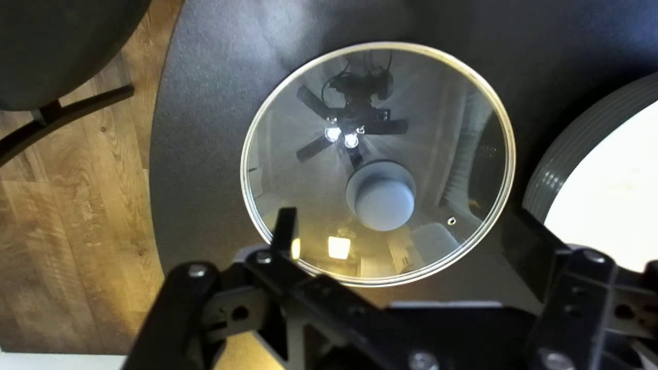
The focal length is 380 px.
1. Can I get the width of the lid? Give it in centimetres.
26.3
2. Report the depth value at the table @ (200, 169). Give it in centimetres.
36.9
